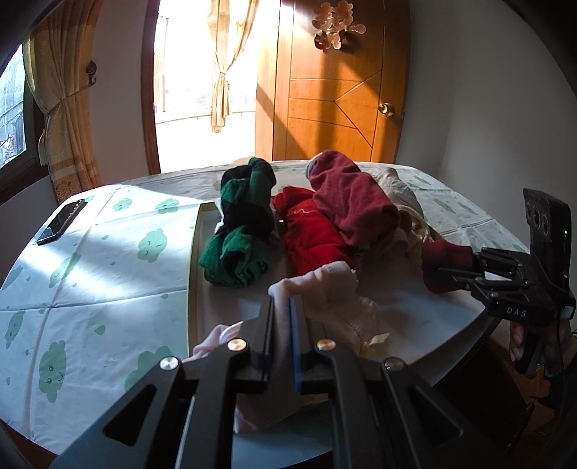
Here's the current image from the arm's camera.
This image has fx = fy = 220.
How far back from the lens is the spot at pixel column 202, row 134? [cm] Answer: The depth is 206.4 cm.
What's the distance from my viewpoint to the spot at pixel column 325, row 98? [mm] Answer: Estimated at 855 mm.
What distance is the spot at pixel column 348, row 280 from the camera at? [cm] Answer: 13.6 cm from the camera.
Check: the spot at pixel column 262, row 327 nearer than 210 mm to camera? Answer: yes
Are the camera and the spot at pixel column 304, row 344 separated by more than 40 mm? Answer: yes
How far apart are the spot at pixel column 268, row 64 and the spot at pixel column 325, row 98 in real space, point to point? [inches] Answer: Estimated: 18.3 in.
